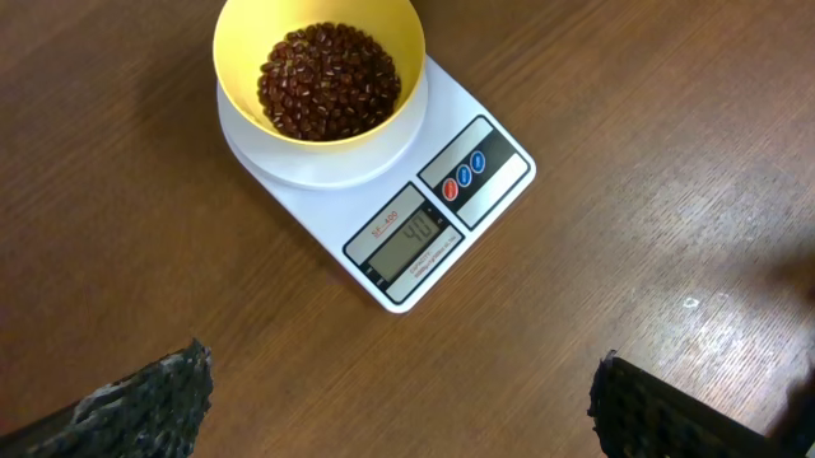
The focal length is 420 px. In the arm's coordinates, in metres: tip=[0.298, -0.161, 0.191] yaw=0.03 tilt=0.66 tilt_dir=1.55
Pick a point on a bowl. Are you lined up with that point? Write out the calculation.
Bowl: pixel (256, 20)
Spot straight below the gripper: (395, 333)
Offset right in the picture ≈ -0.090 m
Offset up in the picture ≈ 0.191 m
Picture right, in the arm's axes = (cos(yaw), sin(yaw)) = (cos(0.03), sin(0.03)) = (1.000, 0.030)
Picture up, in the arm's axes = (-sin(yaw), cos(yaw)) = (-0.030, 1.000)
Move = offset right × picture right + offset up × picture up = -0.090 × (1.000, 0.030) + 0.191 × (-0.030, 1.000) = (-0.096, 0.188) m
New position = tip + move = (0.298, -0.161) + (-0.096, 0.188) = (0.202, 0.027) m
Length of the move = √((-0.096)² + 0.188²) = 0.211 m
Lined up (within 0.02 m)? 0.211 ≥ 0.02, so no
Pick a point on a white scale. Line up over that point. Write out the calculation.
White scale: pixel (397, 201)
Spot straight below the gripper: (395, 333)
Offset right in the picture ≈ 0.000 m
Offset up in the picture ≈ 0.090 m
Picture right, in the arm's axes = (cos(yaw), sin(yaw)) = (cos(0.03), sin(0.03)) = (1.000, 0.030)
Picture up, in the arm's axes = (-sin(yaw), cos(yaw)) = (-0.030, 1.000)
Move = offset right × picture right + offset up × picture up = 0.000 × (1.000, 0.030) + 0.090 × (-0.030, 1.000) = (-0.003, 0.090) m
New position = tip + move = (0.298, -0.161) + (-0.003, 0.090) = (0.295, -0.071) m
Length of the move = √((-0.003)² + 0.090²) = 0.090 m
Lined up before the move (within 0.02 m)? 0.090 ≥ 0.02, so no
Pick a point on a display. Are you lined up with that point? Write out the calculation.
Display: pixel (417, 233)
Spot straight below the gripper: (395, 333)
Offset right in the picture ≈ 0.013 m
Offset up in the picture ≈ 0.069 m
Picture right, in the arm's axes = (cos(yaw), sin(yaw)) = (cos(0.03), sin(0.03)) = (1.000, 0.030)
Picture up, in the arm's axes = (-sin(yaw), cos(yaw)) = (-0.030, 1.000)
Move = offset right × picture right + offset up × picture up = 0.013 × (1.000, 0.030) + 0.069 × (-0.030, 1.000) = (0.011, 0.069) m
New position = tip + move = (0.298, -0.161) + (0.011, 0.069) = (0.309, -0.092) m
Length of the move = √(0.011² + 0.069²) = 0.070 m
Lined up (within 0.02 m)? 0.070 ≥ 0.02, so no
